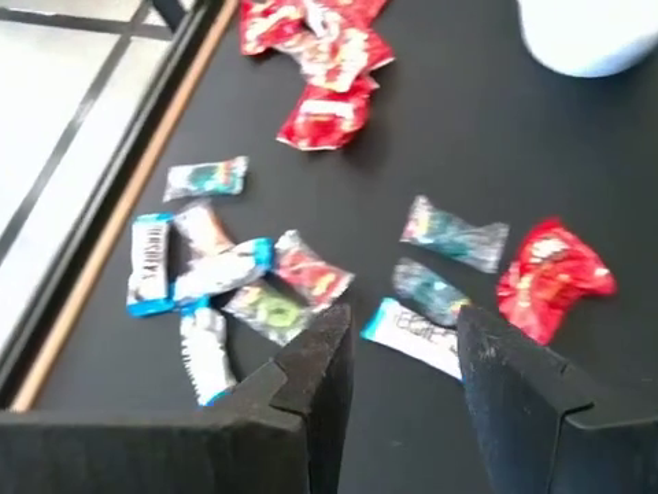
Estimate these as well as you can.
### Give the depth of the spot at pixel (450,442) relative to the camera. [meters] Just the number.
0.282

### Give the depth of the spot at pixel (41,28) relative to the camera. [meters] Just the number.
2.200

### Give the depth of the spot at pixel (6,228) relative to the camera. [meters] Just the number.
1.769

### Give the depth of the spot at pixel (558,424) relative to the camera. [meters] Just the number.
0.059

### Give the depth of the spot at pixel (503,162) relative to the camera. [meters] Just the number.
0.341

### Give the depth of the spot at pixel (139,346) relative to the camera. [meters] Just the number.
0.378

